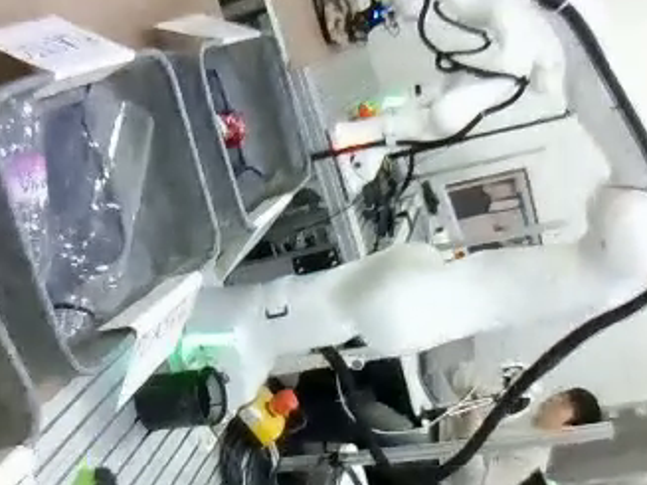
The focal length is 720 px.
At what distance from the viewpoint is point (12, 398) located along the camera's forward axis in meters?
0.416

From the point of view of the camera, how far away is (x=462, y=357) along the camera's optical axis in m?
2.651

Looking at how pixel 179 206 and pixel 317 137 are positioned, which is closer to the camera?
pixel 179 206

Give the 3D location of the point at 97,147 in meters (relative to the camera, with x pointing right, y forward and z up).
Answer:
(-0.229, 0.707, 0.101)

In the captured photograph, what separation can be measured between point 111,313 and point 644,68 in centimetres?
324.6

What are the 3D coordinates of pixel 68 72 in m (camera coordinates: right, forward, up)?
(-0.199, 0.533, 0.138)

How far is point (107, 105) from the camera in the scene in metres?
0.701

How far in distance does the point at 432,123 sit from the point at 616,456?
228.8 centimetres

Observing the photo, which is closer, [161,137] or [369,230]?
[161,137]

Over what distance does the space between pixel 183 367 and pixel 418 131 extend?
1416 millimetres

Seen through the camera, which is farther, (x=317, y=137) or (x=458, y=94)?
(x=458, y=94)

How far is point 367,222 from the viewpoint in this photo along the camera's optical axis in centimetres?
227.3

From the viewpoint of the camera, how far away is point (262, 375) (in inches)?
42.69

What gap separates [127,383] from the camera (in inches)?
23.94

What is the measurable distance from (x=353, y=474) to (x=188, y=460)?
1.510 feet

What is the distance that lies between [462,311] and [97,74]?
1.768ft

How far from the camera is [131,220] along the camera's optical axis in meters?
0.735

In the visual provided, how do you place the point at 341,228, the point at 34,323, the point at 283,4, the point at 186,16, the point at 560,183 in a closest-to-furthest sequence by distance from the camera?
the point at 34,323
the point at 186,16
the point at 283,4
the point at 341,228
the point at 560,183

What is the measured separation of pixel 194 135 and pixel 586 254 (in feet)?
1.576

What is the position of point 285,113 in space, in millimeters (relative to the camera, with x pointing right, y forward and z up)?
(-53, 1032, 188)

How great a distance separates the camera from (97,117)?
699 mm

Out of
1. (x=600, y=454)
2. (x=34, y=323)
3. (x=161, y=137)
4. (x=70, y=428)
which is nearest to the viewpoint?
(x=34, y=323)

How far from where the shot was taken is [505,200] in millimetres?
2935
